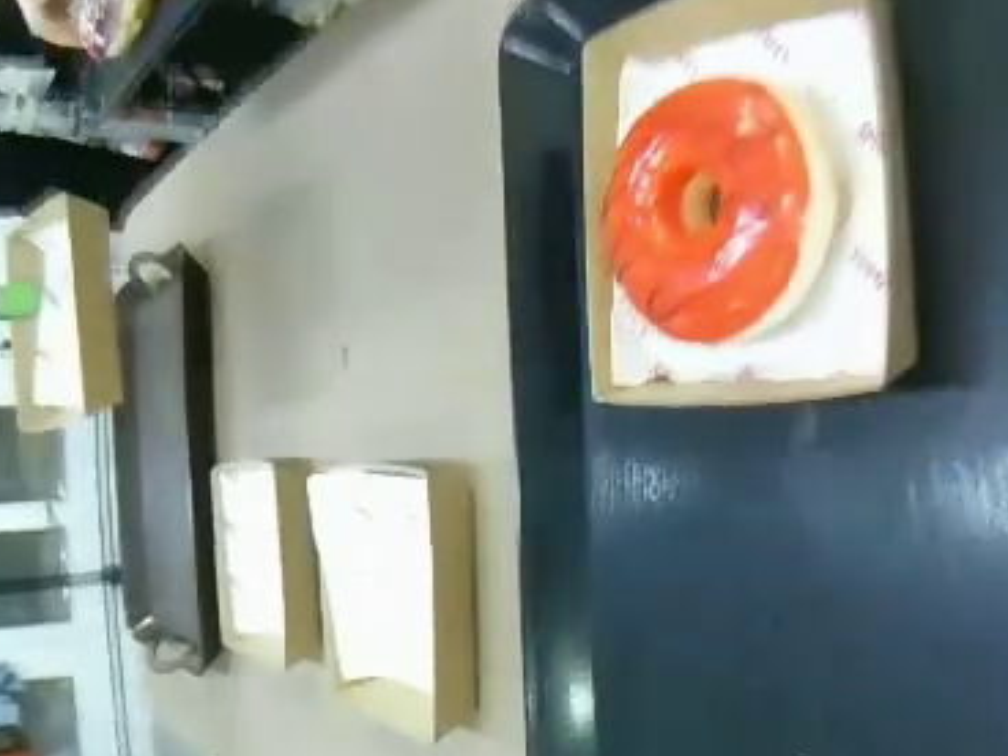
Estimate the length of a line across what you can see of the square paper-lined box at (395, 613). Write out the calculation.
Real size ≈ 14.8 cm
Opposite edges: (390, 467), (399, 730)
Size in pixels = √((399 - 390)² + (730 - 467)²) = 263 px
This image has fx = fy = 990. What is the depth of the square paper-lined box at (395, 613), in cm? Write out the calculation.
Depth = focal length × real size / size in pixels = 990 × 14.8 / 263 = 55.7 cm
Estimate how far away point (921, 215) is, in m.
0.28
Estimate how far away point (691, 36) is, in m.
0.32
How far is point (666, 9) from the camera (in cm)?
32.1
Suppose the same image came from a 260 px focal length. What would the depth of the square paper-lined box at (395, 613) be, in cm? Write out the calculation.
Depth = focal length × real size / size in pixels = 260 × 14.8 / 263 = 14.6 cm
